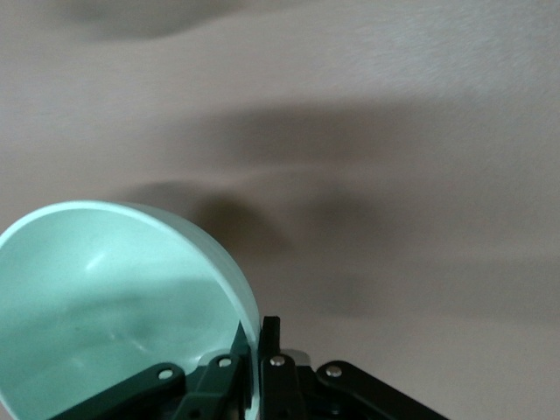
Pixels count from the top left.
what depth is point (363, 139) at
Give it in centimeters. Leave out the unit.

16.9

what depth is point (352, 300) at
Give it in centimeters. Leave out the unit.

19.7

Give the pixel coordinates of a green bowl. If something is missing from the image, reply n/a.

(122, 297)

